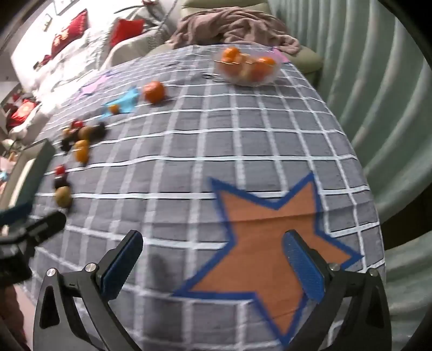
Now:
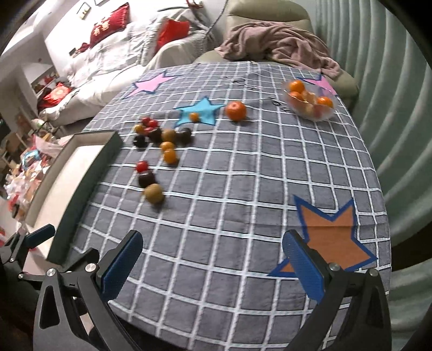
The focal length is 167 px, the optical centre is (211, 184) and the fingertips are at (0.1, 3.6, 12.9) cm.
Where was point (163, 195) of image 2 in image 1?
[70, 198]
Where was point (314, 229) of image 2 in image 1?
[246, 226]
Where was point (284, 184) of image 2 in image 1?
[196, 164]
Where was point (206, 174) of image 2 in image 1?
[111, 167]
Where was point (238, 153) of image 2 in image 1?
[147, 137]
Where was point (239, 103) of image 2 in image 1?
[156, 83]
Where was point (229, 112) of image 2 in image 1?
[146, 95]
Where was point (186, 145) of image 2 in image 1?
[100, 140]
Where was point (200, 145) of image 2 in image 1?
[113, 137]
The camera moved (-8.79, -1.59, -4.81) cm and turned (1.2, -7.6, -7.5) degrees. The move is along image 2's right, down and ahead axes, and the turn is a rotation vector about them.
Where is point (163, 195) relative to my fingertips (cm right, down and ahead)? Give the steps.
Same point in image 1: (70, 198)
Lens distortion: too large to triangulate
Estimated depth ≈ 21.7 cm
Right of the camera ≈ -6.6 cm
Down from the camera ≈ 1.4 cm
Offset = (right, down, depth) - fingertips = (-6.6, 1.4, 21.7) - (0.1, 3.6, 12.9) = (-6.7, -2.2, 8.8) cm
Between the fingers? no
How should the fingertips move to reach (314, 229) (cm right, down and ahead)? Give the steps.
Same point in image 1: (246, 226)
Lens distortion: too large to triangulate
Estimated depth ≈ 17.0 cm
Right of the camera ≈ 12.5 cm
Down from the camera ≈ 5.5 cm
Offset = (right, down, depth) - fingertips = (12.5, 5.5, 17.0) - (0.1, 3.6, 12.9) = (12.4, 1.9, 4.1) cm
Between the fingers? no
